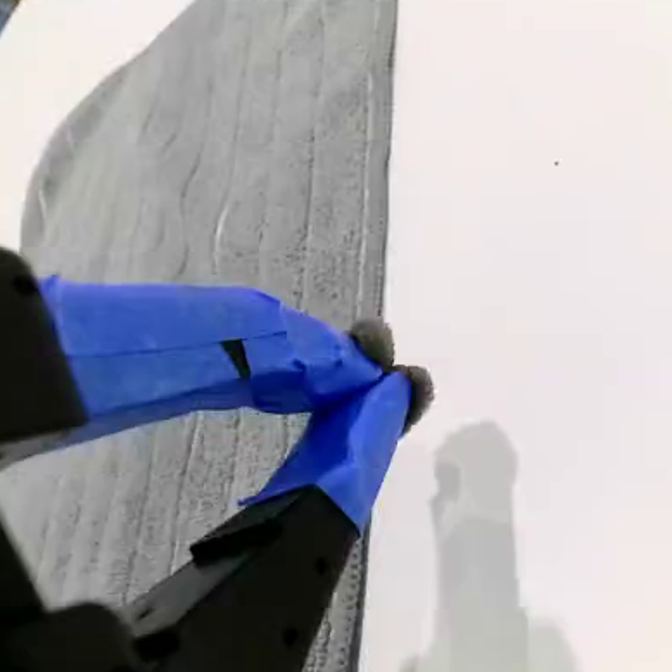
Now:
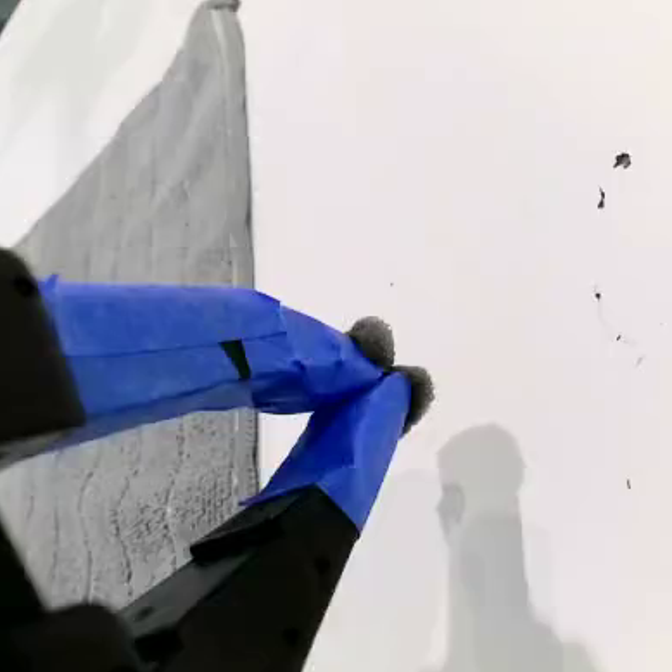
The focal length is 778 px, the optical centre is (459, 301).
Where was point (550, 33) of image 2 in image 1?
out of view
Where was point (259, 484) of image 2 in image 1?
hidden
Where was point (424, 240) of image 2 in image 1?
[609, 113]
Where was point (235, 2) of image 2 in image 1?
out of view
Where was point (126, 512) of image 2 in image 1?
hidden
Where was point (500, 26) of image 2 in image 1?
out of view
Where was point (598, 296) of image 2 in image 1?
out of view
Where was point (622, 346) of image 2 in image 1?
out of view
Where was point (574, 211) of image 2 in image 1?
out of view
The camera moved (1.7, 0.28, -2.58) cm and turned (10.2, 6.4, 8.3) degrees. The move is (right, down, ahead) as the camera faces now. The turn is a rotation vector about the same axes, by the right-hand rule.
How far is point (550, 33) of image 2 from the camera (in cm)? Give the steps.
In image 1: out of view, so can't triangulate
Estimated depth ~ 17.9 cm
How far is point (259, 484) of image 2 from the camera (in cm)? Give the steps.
In image 1: hidden, so can't triangulate
Estimated depth ~ 20.0 cm
